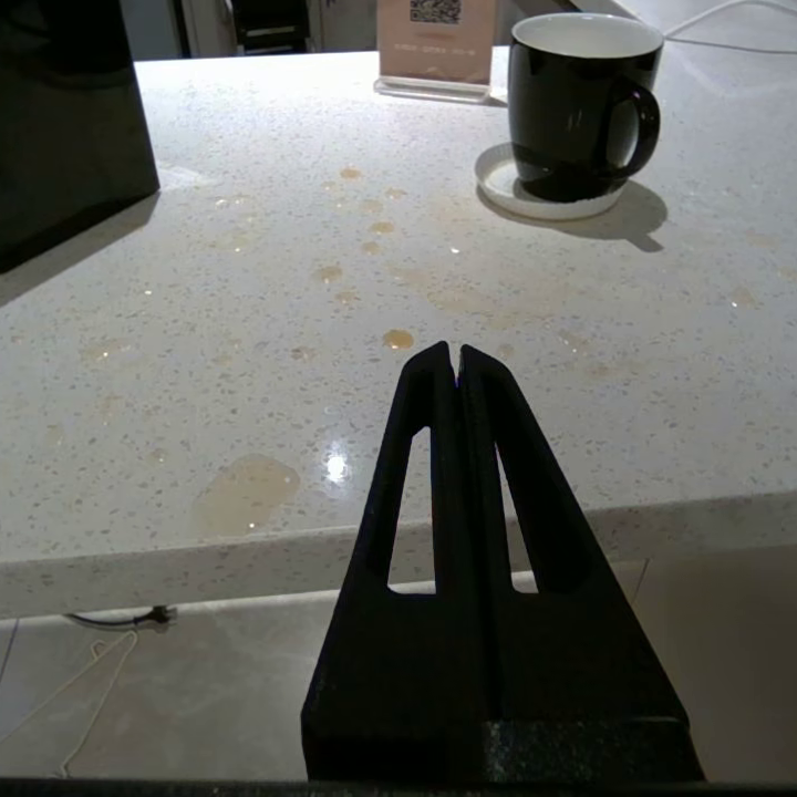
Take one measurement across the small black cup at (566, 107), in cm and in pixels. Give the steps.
Actual size ≈ 9.3 cm
Edge pixels: (509, 107), (658, 107)
Size in the image = 658 - 509 = 149 px
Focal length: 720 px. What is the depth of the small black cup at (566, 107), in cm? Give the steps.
Depth = focal length * actual size / size in the image = 720 * 9.3 / 149 = 44.9 cm
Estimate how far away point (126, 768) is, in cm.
105.8
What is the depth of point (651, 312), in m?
0.39
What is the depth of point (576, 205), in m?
0.46
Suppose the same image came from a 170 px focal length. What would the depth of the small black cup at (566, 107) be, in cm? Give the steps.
Depth = focal length * actual size / size in the image = 170 * 9.3 / 149 = 10.6 cm
